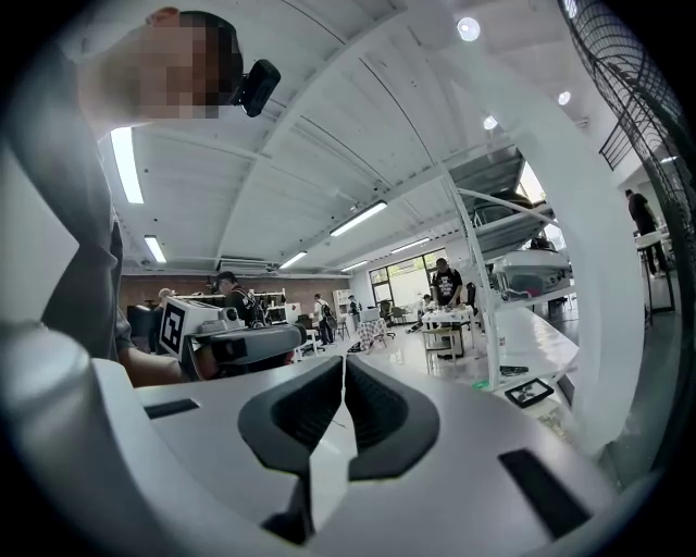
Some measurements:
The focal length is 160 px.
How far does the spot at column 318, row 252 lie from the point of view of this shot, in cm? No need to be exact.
Around 455cm.
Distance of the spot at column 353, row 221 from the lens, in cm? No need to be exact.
It's 266cm away.
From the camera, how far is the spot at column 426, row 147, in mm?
I'd say 1692mm.
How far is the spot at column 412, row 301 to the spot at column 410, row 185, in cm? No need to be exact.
Somewhere around 298cm.
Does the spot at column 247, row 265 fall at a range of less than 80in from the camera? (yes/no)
No
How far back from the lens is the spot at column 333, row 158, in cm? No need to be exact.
I'd say 176cm.
